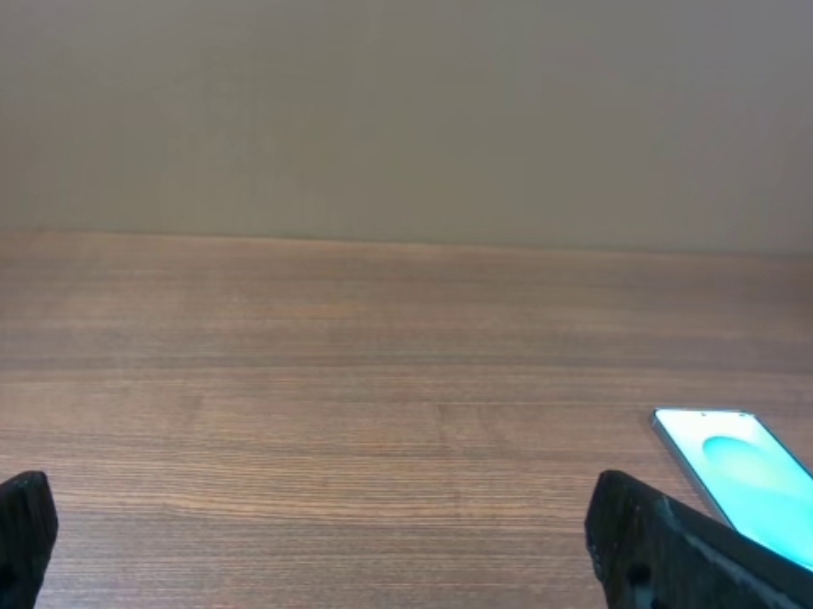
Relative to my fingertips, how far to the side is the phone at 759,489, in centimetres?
25.3 cm to the right
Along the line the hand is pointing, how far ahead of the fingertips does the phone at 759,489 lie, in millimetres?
167 mm
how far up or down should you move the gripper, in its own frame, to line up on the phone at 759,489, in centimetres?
16.4 cm down
